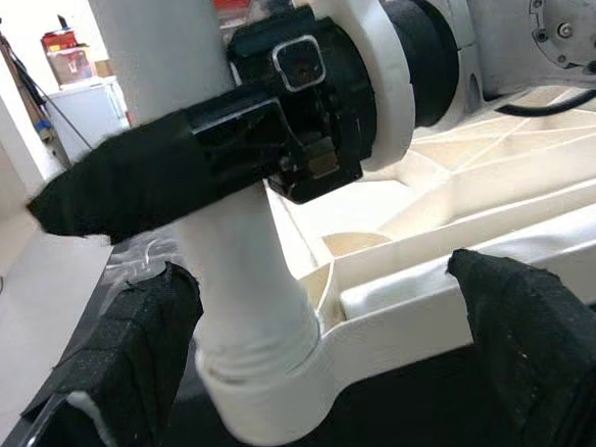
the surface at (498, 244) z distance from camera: 0.210 meters.
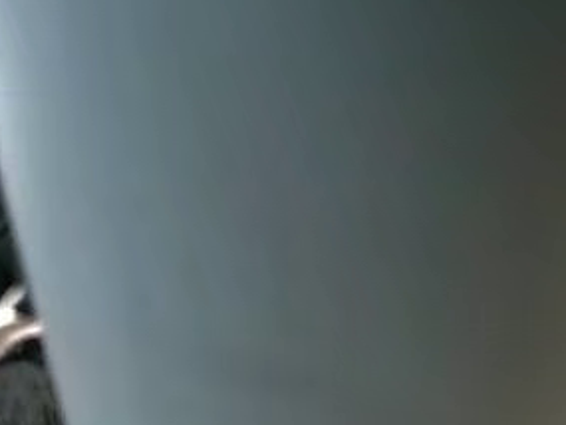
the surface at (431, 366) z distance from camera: 0.046 meters.
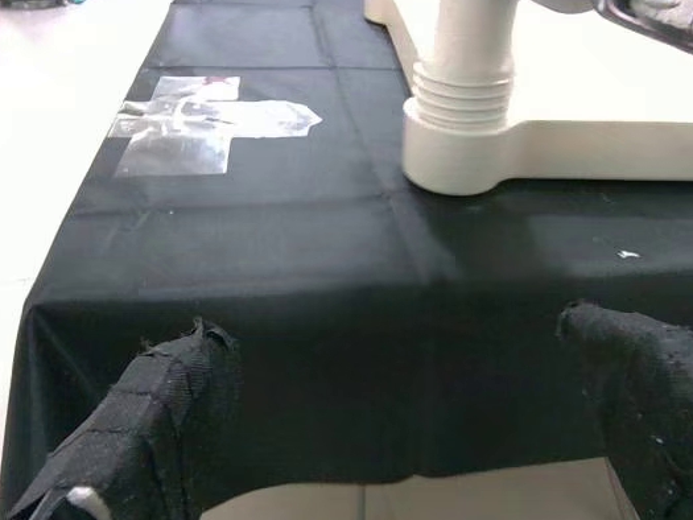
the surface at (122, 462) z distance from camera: 0.064 meters.
